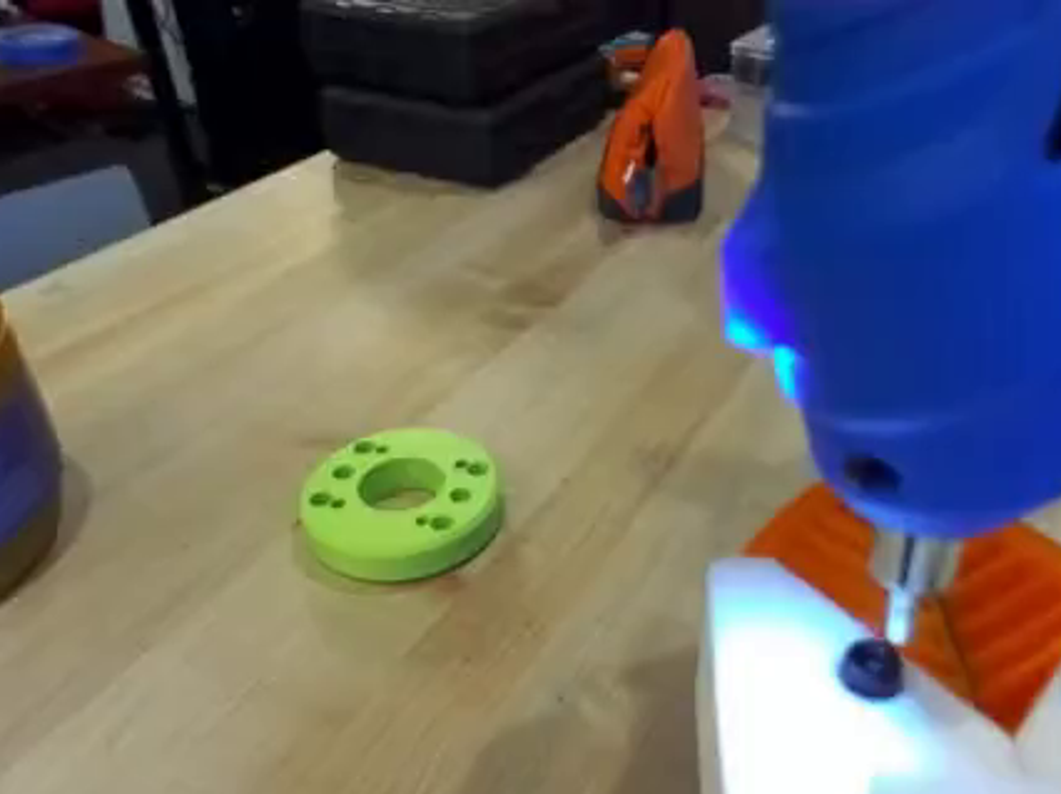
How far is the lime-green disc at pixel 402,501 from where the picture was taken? 42.5 cm, roughly.
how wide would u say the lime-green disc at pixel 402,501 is Just about 8.7 cm.
